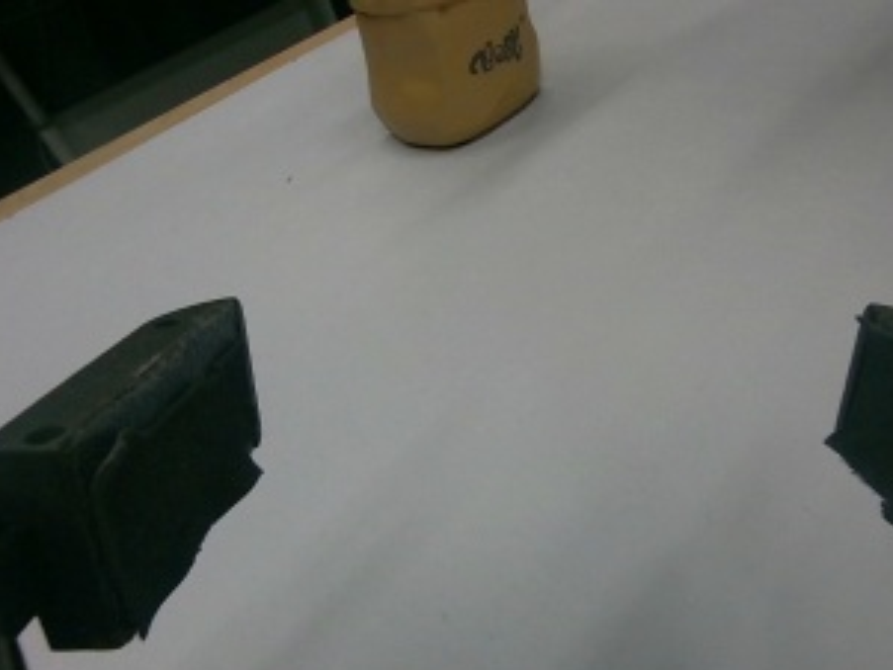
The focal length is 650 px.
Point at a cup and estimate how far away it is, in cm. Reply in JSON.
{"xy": [452, 69], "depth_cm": 27.3}
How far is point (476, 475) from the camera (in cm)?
16.8
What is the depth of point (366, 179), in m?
0.297
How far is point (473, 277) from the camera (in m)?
0.228
